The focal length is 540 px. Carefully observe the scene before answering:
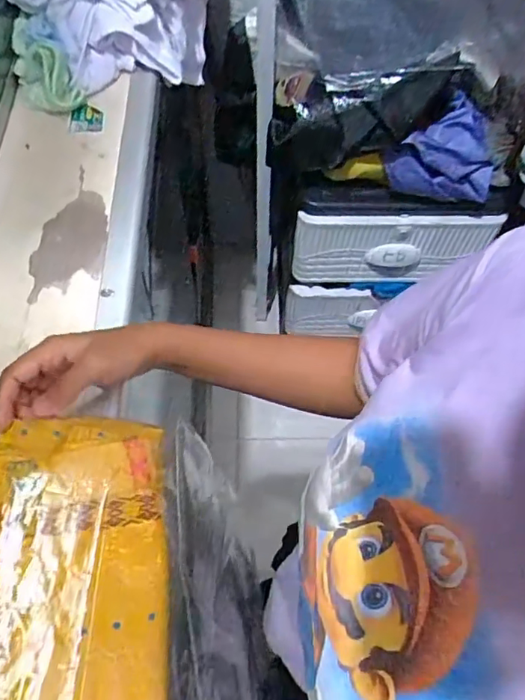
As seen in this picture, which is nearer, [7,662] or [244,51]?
[7,662]

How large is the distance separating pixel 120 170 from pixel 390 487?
449 mm

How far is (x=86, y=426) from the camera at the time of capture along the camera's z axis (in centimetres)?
38.6

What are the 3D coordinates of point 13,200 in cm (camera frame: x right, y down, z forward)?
(-25.2, -15.1, 54.2)

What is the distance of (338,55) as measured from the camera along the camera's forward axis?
845 mm

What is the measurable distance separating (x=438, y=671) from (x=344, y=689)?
6.4cm

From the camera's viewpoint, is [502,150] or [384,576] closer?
[384,576]

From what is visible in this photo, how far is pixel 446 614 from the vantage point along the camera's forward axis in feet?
0.856

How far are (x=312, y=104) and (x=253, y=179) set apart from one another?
428 millimetres

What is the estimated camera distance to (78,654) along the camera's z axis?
31.9 cm

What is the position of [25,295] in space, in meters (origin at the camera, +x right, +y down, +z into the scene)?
(-0.218, -0.050, 0.492)

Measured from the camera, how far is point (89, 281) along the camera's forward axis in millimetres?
506

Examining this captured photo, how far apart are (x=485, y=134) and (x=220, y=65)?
452 millimetres

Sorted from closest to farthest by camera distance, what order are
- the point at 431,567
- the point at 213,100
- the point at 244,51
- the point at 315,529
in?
the point at 431,567, the point at 315,529, the point at 244,51, the point at 213,100

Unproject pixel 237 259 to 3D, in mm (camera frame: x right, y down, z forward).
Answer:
(-70, -251, 1495)

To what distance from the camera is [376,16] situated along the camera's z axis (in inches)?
32.34

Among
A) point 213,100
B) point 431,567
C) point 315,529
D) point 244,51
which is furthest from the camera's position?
point 213,100

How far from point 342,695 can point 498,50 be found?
2.803 feet

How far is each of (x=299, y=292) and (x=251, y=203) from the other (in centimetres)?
30.5

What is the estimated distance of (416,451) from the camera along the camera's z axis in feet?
0.971

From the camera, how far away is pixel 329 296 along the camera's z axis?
3.876ft

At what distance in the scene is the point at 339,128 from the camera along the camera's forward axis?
0.857 meters

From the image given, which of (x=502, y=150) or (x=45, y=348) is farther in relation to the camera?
(x=502, y=150)
